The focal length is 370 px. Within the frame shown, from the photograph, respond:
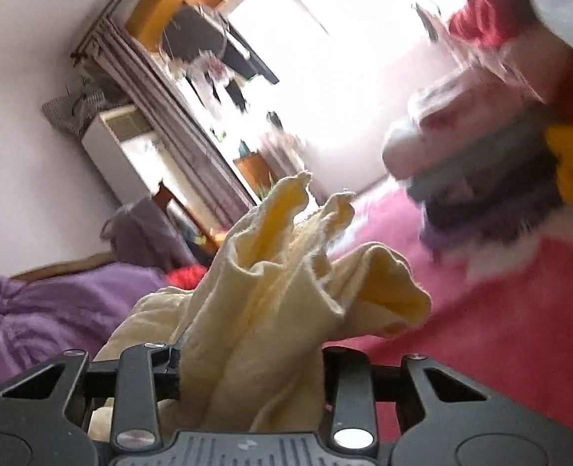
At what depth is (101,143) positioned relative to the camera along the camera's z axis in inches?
78.09

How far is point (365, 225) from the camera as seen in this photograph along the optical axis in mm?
726

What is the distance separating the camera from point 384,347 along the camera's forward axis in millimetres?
307

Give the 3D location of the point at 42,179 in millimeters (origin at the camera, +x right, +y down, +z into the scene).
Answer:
(-1376, -319, 1760)

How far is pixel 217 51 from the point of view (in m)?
2.475

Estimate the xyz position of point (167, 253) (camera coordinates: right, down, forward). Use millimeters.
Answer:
(-474, 82, 1417)

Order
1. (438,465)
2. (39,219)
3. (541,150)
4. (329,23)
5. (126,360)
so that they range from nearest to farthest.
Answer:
(438,465) → (126,360) → (541,150) → (39,219) → (329,23)

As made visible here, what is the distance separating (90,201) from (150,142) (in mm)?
527

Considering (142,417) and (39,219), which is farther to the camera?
(39,219)

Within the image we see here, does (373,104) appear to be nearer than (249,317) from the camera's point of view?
No

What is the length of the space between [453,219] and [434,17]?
3.134m

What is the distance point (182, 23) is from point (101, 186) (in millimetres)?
1454

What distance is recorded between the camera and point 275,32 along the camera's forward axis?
10.278ft

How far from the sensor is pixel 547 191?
11.52 inches

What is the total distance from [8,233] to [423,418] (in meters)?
1.992

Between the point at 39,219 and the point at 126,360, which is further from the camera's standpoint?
the point at 39,219

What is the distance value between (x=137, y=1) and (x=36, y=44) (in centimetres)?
79.9

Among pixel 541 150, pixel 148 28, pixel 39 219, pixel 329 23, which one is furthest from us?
pixel 329 23

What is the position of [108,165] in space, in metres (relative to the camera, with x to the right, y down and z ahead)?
(-1.064, -0.419, 2.020)

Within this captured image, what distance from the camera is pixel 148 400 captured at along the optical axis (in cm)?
6.5

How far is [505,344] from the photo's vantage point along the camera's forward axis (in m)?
0.218

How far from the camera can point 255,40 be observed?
318.1cm

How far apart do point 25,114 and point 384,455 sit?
2.553 m
